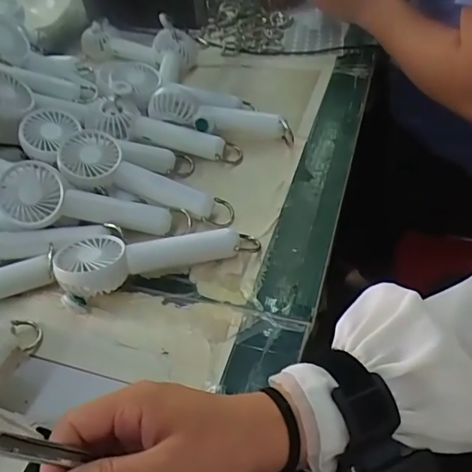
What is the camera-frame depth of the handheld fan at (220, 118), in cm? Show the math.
Edge pixels: (150, 99), (292, 132)
Physical span across the view ≈ 15.6 cm
Span in pixels = √((292 - 150)² + (132 - 99)²) = 146 px
Focal length ≈ 480 px
Distance = focal length · physical span / span in pixels = 480 · 15.6 / 146 = 51.3 cm
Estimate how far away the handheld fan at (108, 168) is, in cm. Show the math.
Edge pixels: (56, 159), (214, 200)
Physical span across the view ≈ 15.1 cm
Span in pixels = √((214 - 56)² + (200 - 159)²) = 163 px
Distance = focal length · physical span / span in pixels = 480 · 15.1 / 163 = 44.5 cm
